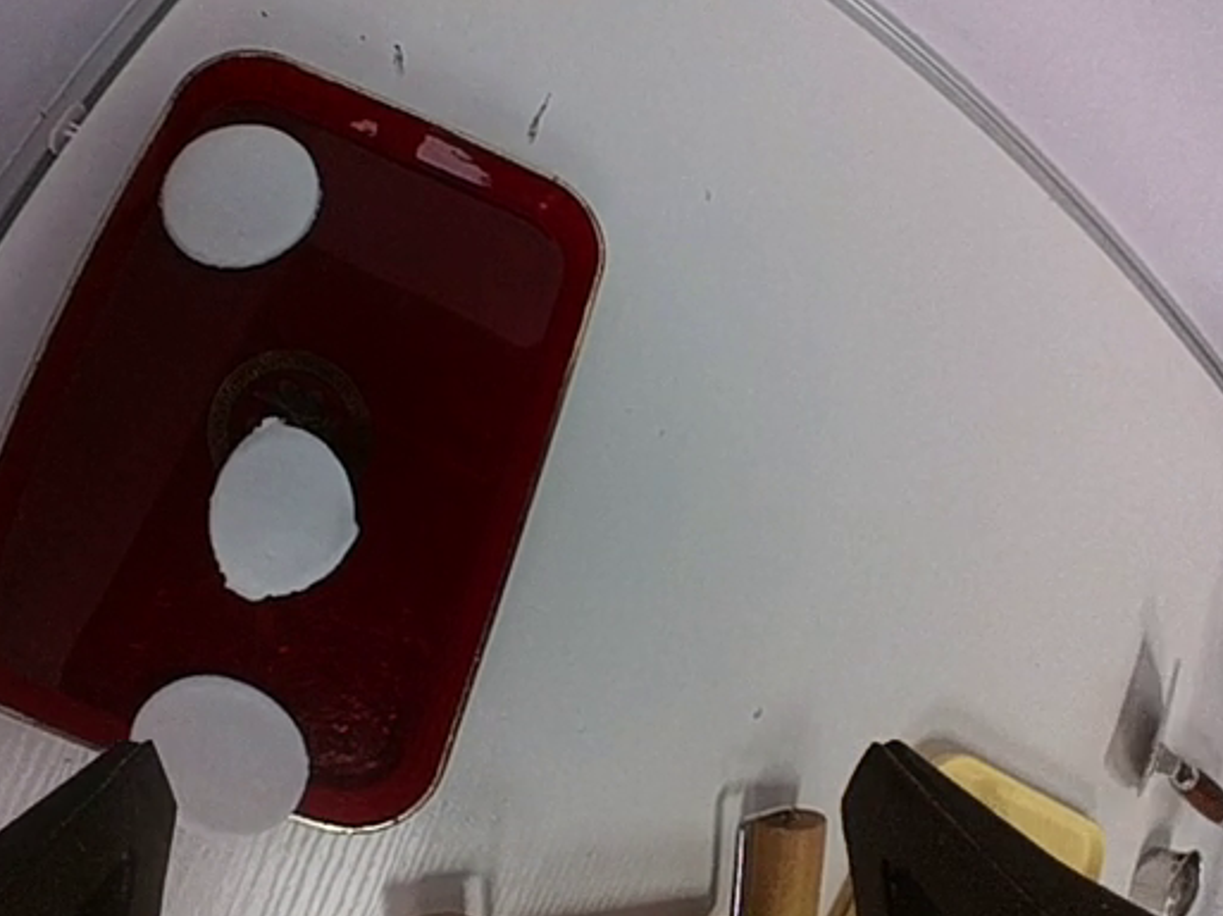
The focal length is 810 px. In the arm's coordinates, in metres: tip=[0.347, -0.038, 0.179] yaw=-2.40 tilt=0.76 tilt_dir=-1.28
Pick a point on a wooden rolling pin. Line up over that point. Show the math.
Wooden rolling pin: at (780, 879)
Spot straight below the gripper: (321, 651)
Error right in the picture ≈ 0.171 m
Error up in the picture ≈ -0.102 m
Picture right, in the arm's axes = (cos(yaw), sin(yaw)) = (cos(-2.40), sin(-2.40)) = (-0.737, -0.675)
Picture up, in the arm's axes = (-sin(yaw), cos(yaw)) = (0.675, -0.737)
Move = error right × picture right + error up × picture up = 0.171 × (-0.737, -0.675) + (-0.102) × (0.675, -0.737) = (-0.195, -0.040) m
Target = tip + move = (0.347, -0.038) + (-0.195, -0.040) = (0.152, -0.078) m
Length of the move = √((-0.195)² + (-0.040)²) = 0.199 m
Lined up to begin with (within 0.02 m)? 0.199 ≥ 0.02, so no
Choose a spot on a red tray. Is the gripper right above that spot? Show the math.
Red tray: at (413, 335)
Spot straight below the gripper: (321, 651)
Error right in the picture ≈ 0.031 m
Error up in the picture ≈ 0.110 m
Picture right, in the arm's axes = (cos(yaw), sin(yaw)) = (cos(-2.40), sin(-2.40)) = (-0.737, -0.675)
Picture up, in the arm's axes = (-sin(yaw), cos(yaw)) = (0.675, -0.737)
Move = error right × picture right + error up × picture up = 0.031 × (-0.737, -0.675) + 0.110 × (0.675, -0.737) = (0.051, -0.102) m
Target = tip + move = (0.347, -0.038) + (0.051, -0.102) = (0.398, -0.140) m
Length of the move = √(0.051² + (-0.102)²) = 0.114 m
Lined up (within 0.02 m)? 0.114 ≥ 0.02, so no
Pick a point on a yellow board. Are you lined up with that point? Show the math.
Yellow board: at (1045, 819)
Spot straight below the gripper: (321, 651)
Error right in the picture ≈ 0.390 m
Error up in the picture ≈ -0.138 m
Picture right, in the arm's axes = (cos(yaw), sin(yaw)) = (cos(-2.40), sin(-2.40)) = (-0.737, -0.675)
Picture up, in the arm's axes = (-sin(yaw), cos(yaw)) = (0.675, -0.737)
Move = error right × picture right + error up × picture up = 0.390 × (-0.737, -0.675) + (-0.138) × (0.675, -0.737) = (-0.381, -0.162) m
Target = tip + move = (0.347, -0.038) + (-0.381, -0.162) = (-0.034, -0.200) m
Length of the move = √((-0.381)² + (-0.162)²) = 0.414 m
Lined up (within 0.02 m)? 0.414 ≥ 0.02, so no
